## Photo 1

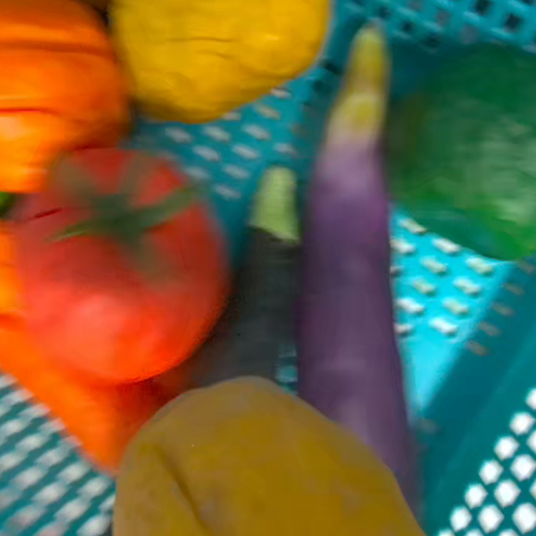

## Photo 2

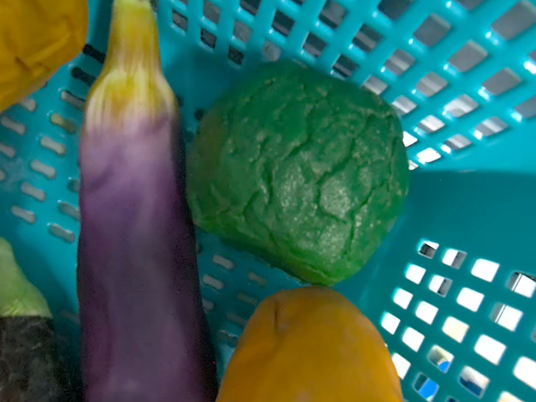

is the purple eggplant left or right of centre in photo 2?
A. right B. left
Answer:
B. left
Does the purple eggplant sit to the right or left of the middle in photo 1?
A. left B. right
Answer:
B. right
